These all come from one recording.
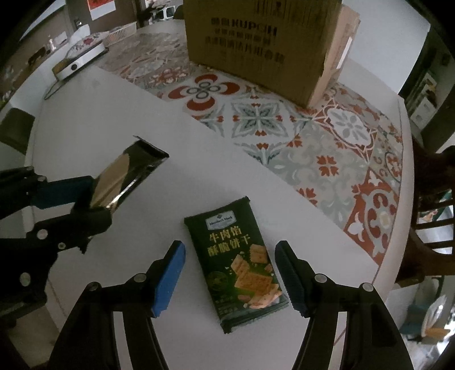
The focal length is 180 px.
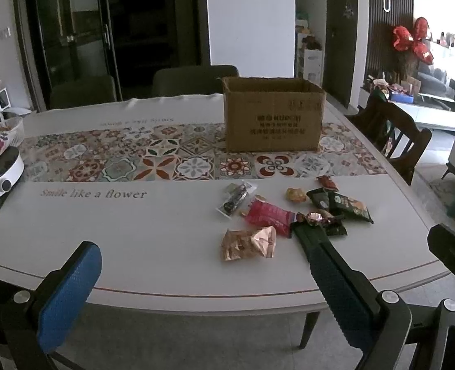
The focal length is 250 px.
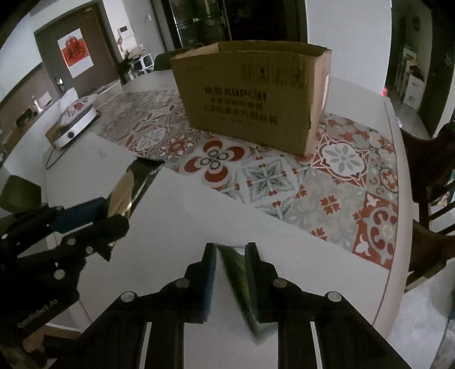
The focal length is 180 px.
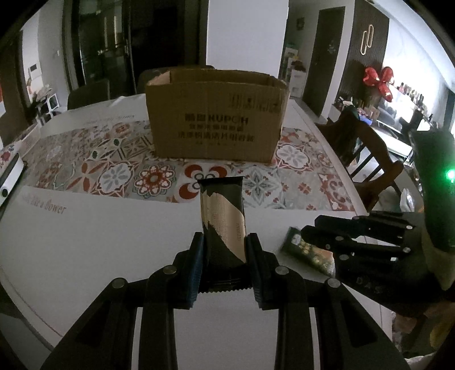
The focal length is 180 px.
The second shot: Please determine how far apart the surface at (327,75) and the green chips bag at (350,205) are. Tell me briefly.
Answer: 362 cm
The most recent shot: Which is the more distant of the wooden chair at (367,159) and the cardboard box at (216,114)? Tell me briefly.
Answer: Probably the wooden chair.
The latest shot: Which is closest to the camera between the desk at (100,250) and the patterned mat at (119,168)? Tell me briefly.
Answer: The nearer one is the desk.
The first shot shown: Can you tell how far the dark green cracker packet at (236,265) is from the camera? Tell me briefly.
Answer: It's roughly 11 cm from the lens.
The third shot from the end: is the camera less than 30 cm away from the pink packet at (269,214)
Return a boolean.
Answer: False
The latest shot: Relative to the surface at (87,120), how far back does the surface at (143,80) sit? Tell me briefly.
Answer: Depth difference is 13 cm.
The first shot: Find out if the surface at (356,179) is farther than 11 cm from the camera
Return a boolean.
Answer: True
